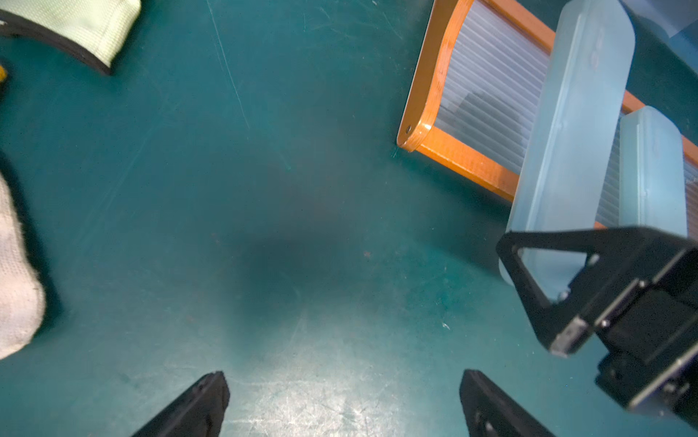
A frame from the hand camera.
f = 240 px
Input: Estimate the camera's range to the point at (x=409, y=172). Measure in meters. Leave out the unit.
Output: 0.205
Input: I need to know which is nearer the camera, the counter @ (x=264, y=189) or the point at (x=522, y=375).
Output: counter @ (x=264, y=189)
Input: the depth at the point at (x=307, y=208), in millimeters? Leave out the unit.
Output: 177
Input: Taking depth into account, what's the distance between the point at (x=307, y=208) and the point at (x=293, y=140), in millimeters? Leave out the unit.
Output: 48
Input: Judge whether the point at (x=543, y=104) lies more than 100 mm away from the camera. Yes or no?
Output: Yes
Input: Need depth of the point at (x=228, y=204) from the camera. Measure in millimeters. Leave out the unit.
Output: 162
